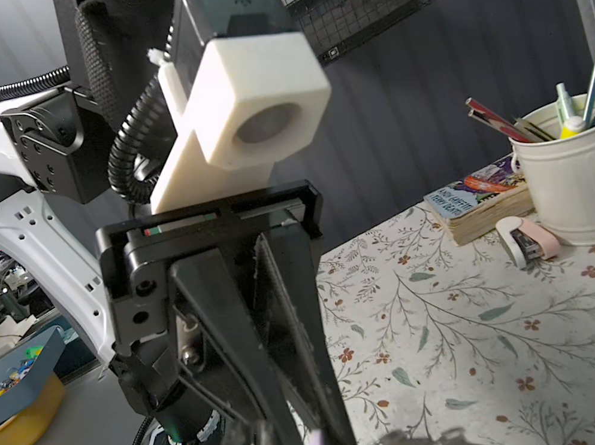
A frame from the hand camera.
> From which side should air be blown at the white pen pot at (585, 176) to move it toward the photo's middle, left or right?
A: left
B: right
B
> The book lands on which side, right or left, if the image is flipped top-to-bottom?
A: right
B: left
A
